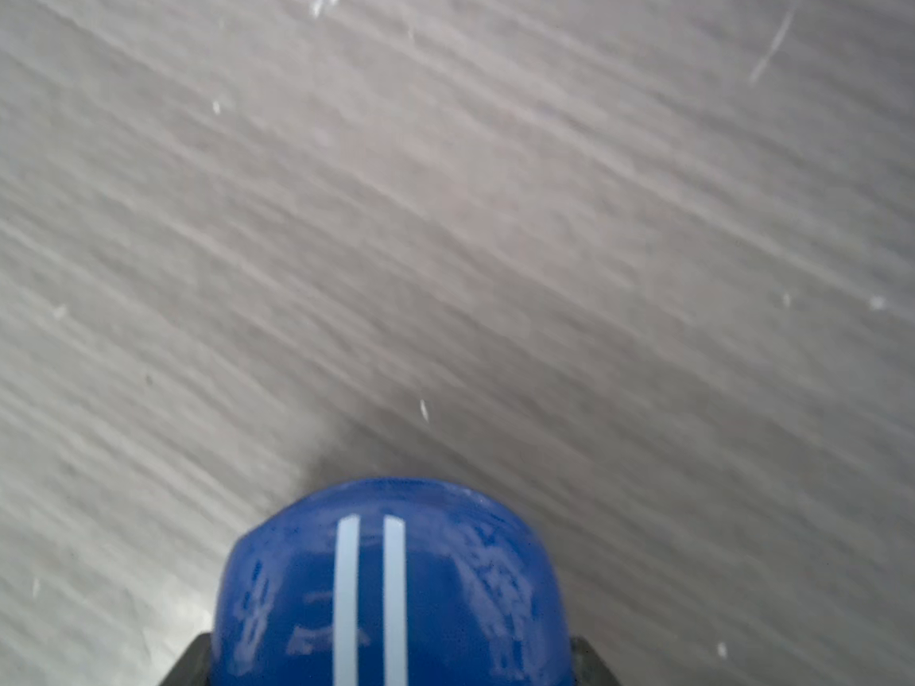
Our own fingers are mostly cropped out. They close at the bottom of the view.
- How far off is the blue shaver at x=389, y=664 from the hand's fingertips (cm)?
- 2.8 centimeters
